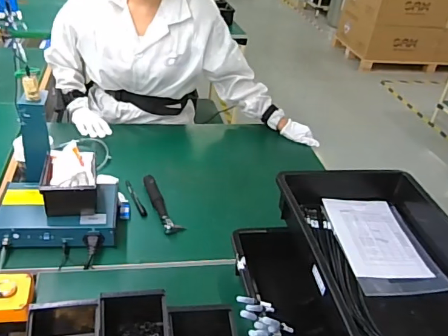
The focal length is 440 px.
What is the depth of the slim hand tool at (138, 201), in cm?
102.3
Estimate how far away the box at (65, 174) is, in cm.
89.5
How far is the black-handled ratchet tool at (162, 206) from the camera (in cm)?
100.7
